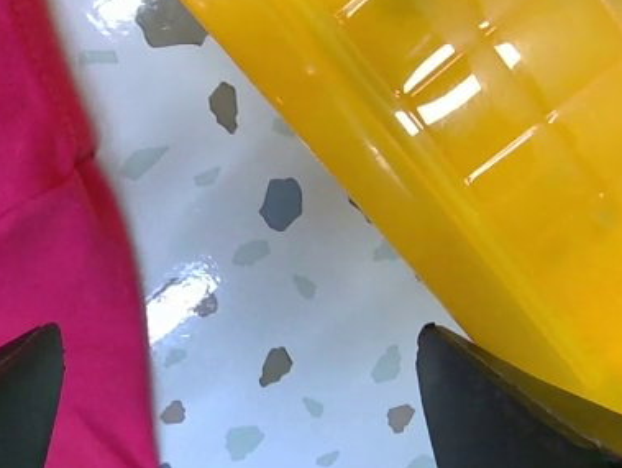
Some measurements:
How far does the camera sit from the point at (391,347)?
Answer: 20.3 centimeters.
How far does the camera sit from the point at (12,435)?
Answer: 11.0 centimeters.
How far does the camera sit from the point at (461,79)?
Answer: 17.4 centimeters.
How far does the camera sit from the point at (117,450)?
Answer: 21.0 centimeters.
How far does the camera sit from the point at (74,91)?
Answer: 17.2 centimeters.
